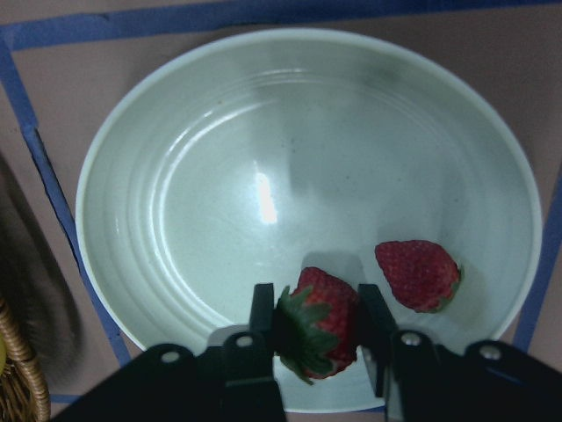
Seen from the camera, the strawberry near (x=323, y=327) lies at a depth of 12.9 cm.
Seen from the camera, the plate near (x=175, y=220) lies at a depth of 19.4 cm.
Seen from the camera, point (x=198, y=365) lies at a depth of 10.2 cm.
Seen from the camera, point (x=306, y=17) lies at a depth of 15.2 cm.
